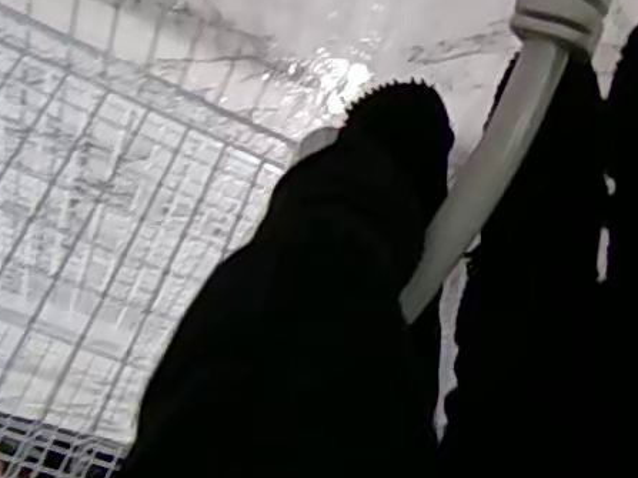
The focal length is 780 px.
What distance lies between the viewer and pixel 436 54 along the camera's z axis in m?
0.243

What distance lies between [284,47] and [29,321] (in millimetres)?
407

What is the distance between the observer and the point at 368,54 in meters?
0.253

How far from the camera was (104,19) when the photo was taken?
0.278m

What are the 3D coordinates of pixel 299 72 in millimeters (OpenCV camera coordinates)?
(-6, -57, 271)

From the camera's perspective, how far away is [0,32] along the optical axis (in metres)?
0.271

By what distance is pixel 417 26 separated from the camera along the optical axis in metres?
0.235

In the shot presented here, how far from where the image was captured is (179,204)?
1.263ft

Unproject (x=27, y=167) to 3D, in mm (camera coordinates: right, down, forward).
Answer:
(-126, -34, 391)

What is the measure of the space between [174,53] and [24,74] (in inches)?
2.69

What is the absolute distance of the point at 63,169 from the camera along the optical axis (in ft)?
1.225

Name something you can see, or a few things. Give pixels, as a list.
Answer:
- cable (483, 176)

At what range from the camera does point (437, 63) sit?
9.73 inches
